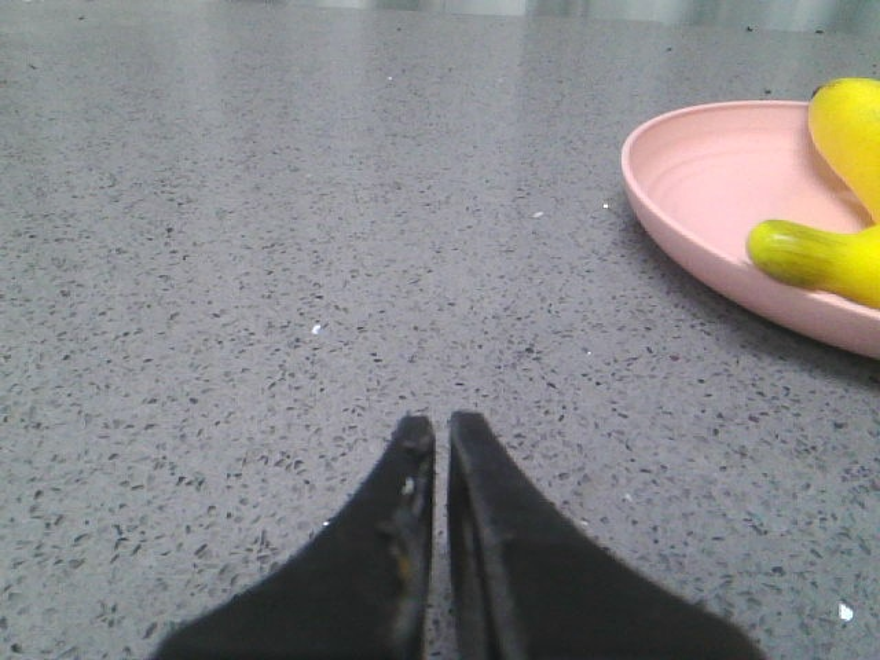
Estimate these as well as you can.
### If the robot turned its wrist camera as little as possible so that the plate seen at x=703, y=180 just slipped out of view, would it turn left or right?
Left

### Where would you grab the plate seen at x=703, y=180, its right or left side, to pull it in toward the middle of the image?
Left

